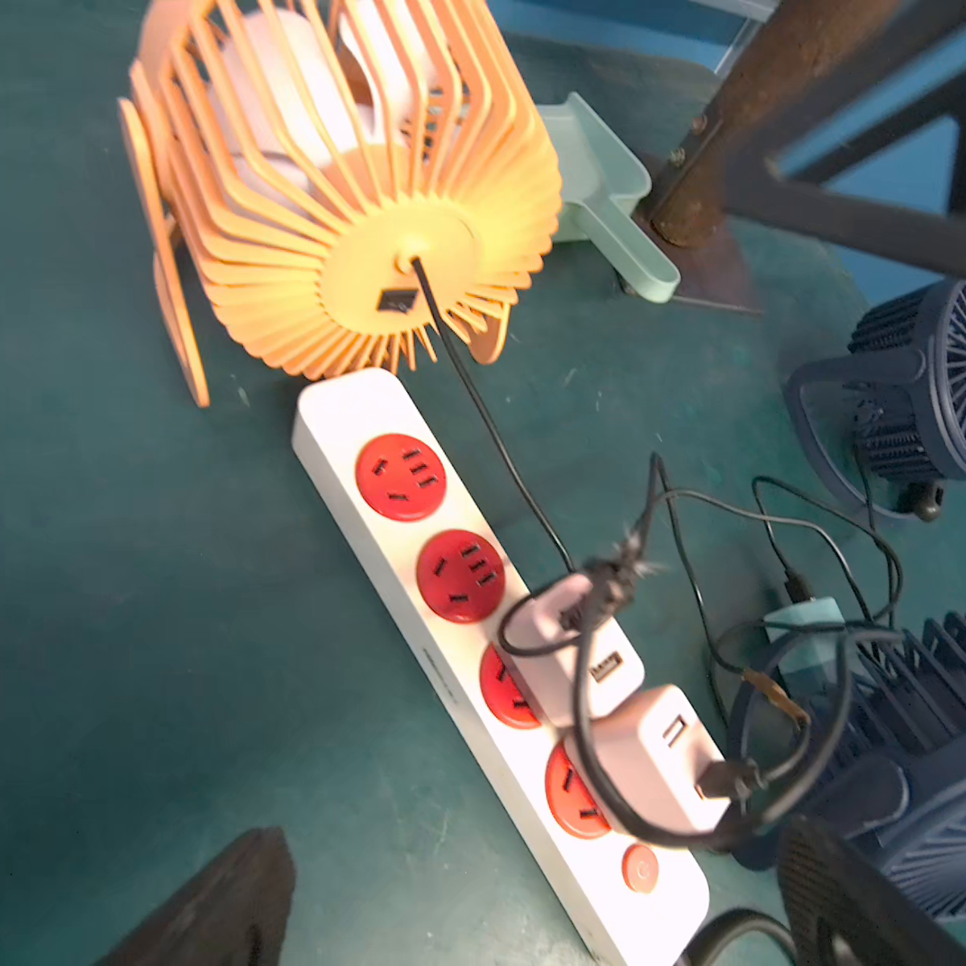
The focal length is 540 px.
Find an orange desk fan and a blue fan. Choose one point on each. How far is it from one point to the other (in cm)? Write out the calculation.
Orange desk fan: at (333, 152), depth: about 14.3 cm
Blue fan: at (935, 370), depth: about 31.6 cm
Offset across the image: about 28.6 cm
Depth offset = 31.6 - 14.3 = 17.3 cm
Total distance = sqrt(offset across the image^2 + depth offset^2) = sqrt(28.6^2 + 17.3^2) = 33.4 cm
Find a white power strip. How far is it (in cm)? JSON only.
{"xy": [629, 890], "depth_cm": 19.4}
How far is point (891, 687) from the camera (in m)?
0.204
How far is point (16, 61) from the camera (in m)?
0.224
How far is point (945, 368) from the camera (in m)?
0.315
